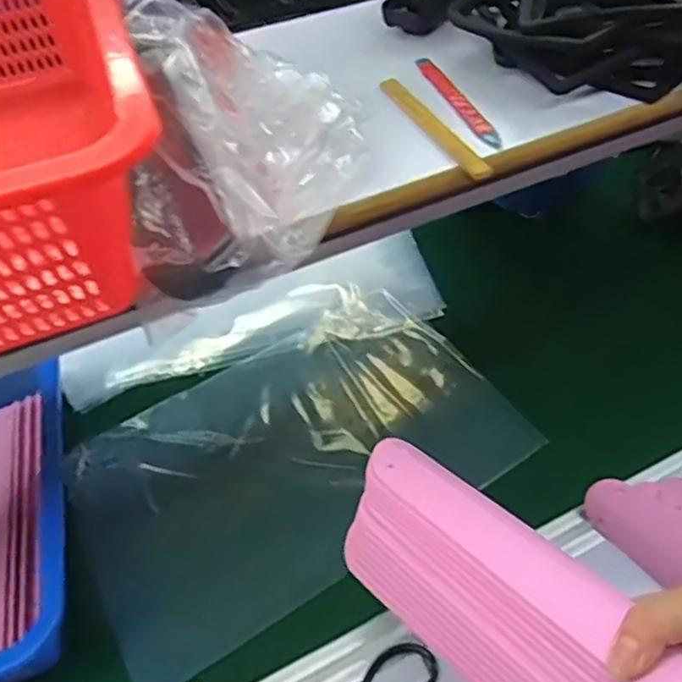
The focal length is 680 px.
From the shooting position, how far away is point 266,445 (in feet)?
2.50

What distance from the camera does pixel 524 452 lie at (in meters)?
0.72

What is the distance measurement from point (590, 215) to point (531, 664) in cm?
72.4

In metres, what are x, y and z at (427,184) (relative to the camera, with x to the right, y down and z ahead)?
(0.059, -0.106, 0.441)

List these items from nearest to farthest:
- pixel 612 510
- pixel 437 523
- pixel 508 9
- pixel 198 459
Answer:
pixel 437 523
pixel 508 9
pixel 612 510
pixel 198 459

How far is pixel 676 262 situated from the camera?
0.98m

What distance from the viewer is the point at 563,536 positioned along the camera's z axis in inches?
26.12

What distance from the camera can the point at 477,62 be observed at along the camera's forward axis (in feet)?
1.75

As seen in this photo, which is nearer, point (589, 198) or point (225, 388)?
point (225, 388)

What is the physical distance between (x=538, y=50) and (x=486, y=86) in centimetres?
6.1

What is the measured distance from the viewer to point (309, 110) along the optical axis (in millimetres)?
449

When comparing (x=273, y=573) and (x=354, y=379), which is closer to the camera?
(x=273, y=573)

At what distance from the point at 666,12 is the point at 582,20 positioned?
5.8 cm

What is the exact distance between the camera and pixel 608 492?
640 mm

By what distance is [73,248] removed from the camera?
32.0 cm

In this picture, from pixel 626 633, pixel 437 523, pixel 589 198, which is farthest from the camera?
pixel 589 198

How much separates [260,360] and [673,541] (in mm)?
482

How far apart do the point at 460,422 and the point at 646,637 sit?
0.43 meters

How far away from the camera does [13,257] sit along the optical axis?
31.1cm

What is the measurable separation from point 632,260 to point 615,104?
55.2 cm

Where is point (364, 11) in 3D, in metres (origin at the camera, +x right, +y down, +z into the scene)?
(0.021, -0.295, 0.573)

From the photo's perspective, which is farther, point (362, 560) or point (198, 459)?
point (198, 459)

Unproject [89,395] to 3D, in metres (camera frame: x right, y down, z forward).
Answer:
(-0.291, 0.059, 0.830)
